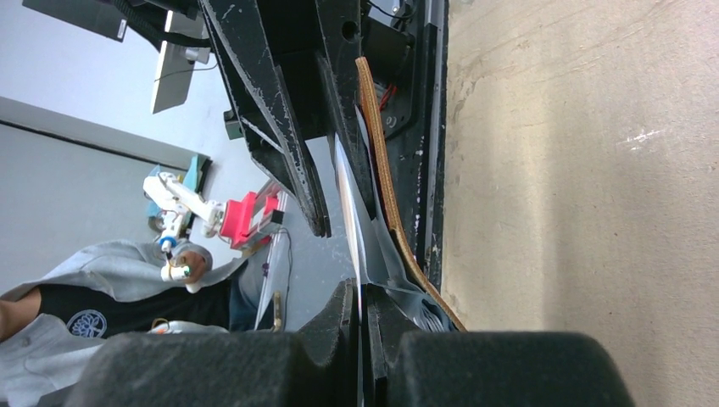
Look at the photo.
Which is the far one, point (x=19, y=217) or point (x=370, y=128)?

point (x=19, y=217)

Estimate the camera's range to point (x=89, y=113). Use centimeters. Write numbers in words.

two hundred thirty-eight centimetres

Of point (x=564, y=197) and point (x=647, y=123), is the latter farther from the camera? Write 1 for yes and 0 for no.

0

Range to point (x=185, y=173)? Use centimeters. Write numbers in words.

two hundred seventy-four centimetres

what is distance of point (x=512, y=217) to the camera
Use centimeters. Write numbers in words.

twenty-five centimetres

